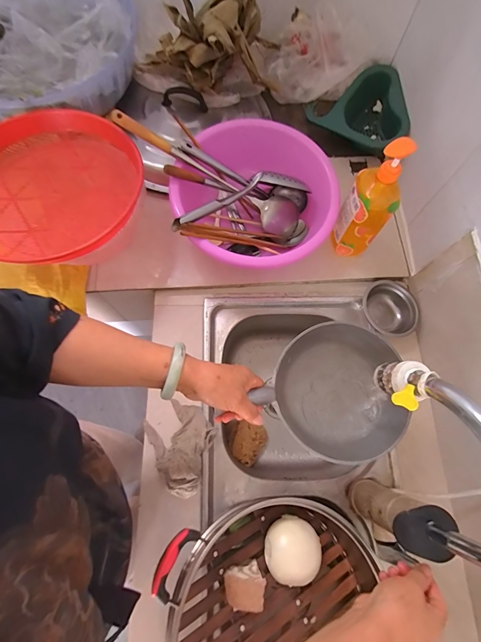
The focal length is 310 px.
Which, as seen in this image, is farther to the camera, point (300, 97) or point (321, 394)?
point (300, 97)

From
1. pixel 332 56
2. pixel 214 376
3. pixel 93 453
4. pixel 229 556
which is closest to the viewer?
pixel 214 376

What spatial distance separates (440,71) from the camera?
0.602 m

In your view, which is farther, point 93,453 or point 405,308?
point 405,308

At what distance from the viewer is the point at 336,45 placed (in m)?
0.762

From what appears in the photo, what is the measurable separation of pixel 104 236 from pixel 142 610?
0.628m

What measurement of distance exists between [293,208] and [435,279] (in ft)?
1.109

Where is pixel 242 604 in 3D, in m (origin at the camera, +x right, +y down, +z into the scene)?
(0.003, 0.423, 0.465)

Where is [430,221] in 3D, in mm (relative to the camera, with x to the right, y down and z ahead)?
(395, -208, 648)

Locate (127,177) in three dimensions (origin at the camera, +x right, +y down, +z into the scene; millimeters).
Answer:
(-223, -283, 616)

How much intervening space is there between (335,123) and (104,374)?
30.66 inches

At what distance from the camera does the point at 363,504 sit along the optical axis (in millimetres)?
519

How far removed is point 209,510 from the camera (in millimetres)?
559

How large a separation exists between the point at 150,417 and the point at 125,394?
2.519 ft

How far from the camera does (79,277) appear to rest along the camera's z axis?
667 mm

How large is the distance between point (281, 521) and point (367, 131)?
0.913 metres

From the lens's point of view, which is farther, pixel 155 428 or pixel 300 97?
pixel 300 97

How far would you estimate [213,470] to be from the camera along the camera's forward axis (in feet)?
1.917

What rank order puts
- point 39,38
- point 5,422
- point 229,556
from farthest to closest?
point 39,38, point 229,556, point 5,422

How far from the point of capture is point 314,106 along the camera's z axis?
0.792 meters

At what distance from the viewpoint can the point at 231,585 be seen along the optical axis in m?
0.476

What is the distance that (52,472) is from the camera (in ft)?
0.841

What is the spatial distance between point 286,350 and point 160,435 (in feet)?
1.012
